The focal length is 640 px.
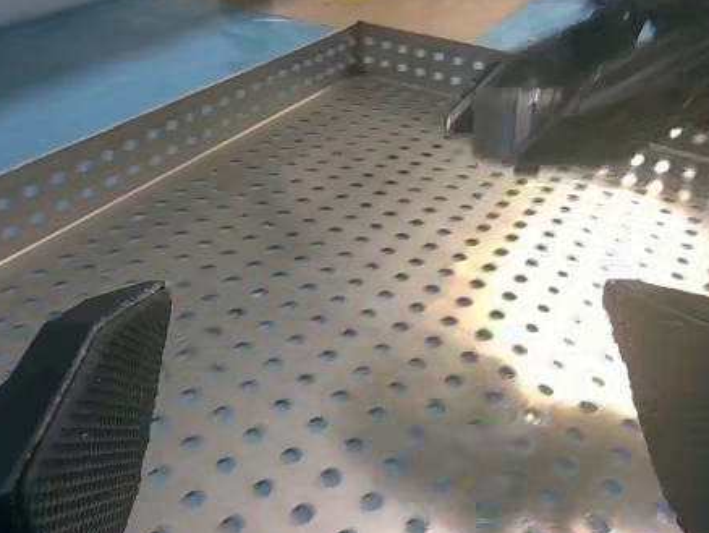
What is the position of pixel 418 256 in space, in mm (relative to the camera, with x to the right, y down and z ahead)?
(29, -5, 290)

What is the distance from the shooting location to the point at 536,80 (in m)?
0.226

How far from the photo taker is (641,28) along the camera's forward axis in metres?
0.219

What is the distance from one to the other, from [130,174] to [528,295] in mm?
204

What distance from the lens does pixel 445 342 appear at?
0.805ft

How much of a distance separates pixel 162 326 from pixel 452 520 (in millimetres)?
121

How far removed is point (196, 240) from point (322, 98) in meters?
0.191

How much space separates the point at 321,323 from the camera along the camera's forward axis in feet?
0.820

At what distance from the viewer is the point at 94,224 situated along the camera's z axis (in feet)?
0.976

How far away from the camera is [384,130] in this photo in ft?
1.320

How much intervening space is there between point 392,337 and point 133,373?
165mm

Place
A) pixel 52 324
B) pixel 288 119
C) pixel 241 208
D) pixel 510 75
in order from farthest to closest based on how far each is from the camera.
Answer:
pixel 288 119 → pixel 241 208 → pixel 510 75 → pixel 52 324

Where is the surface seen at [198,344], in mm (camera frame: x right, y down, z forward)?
(-59, 29, 236)

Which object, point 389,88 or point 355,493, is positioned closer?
point 355,493

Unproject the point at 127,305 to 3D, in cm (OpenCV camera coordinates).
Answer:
(-3.1, 0.5, 8.6)

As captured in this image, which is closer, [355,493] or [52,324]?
[52,324]

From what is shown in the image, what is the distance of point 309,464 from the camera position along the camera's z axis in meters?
0.196

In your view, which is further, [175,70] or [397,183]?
[175,70]

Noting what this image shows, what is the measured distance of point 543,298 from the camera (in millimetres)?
271

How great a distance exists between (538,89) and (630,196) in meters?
0.166

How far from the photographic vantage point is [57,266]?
27.0 cm

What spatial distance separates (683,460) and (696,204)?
0.965 feet

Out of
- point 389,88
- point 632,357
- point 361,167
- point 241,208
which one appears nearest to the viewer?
point 632,357
